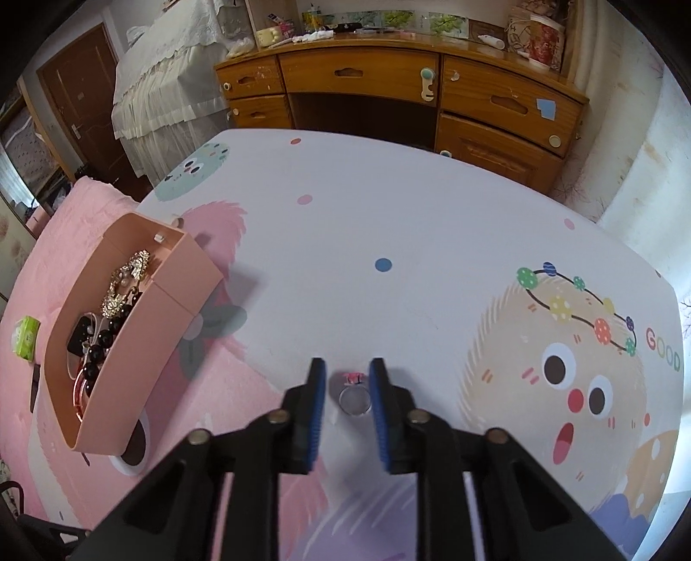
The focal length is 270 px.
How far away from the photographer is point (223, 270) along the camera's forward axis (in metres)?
0.179

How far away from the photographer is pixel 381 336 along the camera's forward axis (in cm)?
14.3

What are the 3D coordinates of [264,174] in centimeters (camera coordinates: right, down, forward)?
(-8.1, -12.1, 23.1)

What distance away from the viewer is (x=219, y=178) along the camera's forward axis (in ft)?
0.800

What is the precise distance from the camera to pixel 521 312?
13.8cm

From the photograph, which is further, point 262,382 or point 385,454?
point 262,382

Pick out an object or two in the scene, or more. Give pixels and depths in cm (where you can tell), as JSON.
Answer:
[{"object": "pink stone", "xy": [353, 378], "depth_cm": 13.3}, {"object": "green pack", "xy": [26, 337]}, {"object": "wooden dresser", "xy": [388, 95], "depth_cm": 52.9}]

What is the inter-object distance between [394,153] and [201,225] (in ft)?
0.634

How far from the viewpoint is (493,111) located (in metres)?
0.422

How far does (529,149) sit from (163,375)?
75.4 centimetres

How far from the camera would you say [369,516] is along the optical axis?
0.097 metres

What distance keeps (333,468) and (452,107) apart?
0.700m

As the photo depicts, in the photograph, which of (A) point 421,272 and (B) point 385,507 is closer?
(B) point 385,507

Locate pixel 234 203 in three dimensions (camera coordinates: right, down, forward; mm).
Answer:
(-103, -86, 215)

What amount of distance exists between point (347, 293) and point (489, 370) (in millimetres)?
94

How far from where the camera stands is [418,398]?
0.125 metres

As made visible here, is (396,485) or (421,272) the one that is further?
(421,272)

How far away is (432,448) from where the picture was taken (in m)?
0.063
